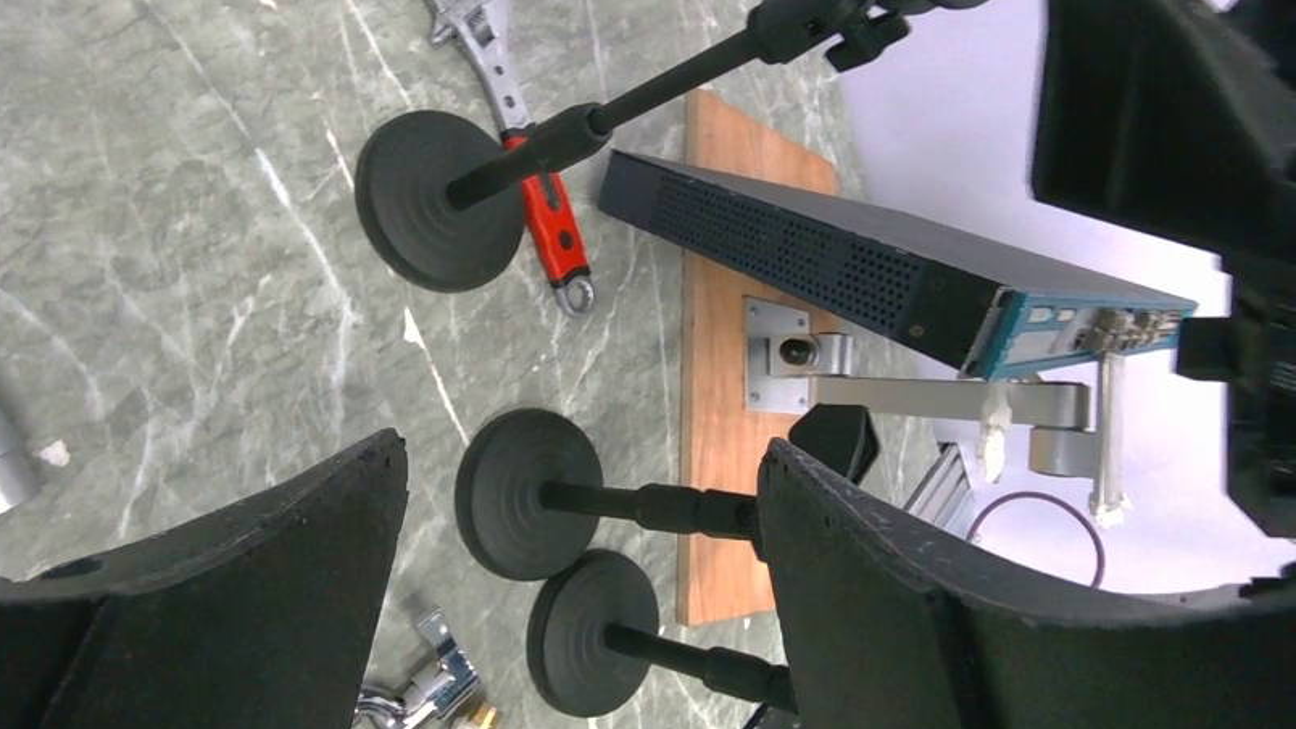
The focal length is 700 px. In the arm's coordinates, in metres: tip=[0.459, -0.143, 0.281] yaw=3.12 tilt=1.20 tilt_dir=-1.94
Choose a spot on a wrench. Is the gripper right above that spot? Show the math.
Wrench: pixel (468, 15)
Spot straight below the gripper: (247, 467)
Gap right in the image ≈ 0.094 m
Gap up in the image ≈ 0.285 m
Image right, in the arm's axes = (cos(yaw), sin(yaw)) = (cos(3.12), sin(3.12)) = (-1.000, 0.022)
Image up, in the arm's axes = (-sin(yaw), cos(yaw)) = (-0.022, -1.000)
Move = gap right * image right + gap up * image up = 0.094 * (-1.000, 0.022) + 0.285 * (-0.022, -1.000) = (-0.100, -0.283) m
New position = tip + move = (0.459, -0.143) + (-0.100, -0.283) = (0.359, -0.426) m
Distance to move = sqrt((-0.100)^2 + (-0.283)^2) = 0.300 m
Lined up (within 0.02 m)? 0.300 >= 0.02, so no
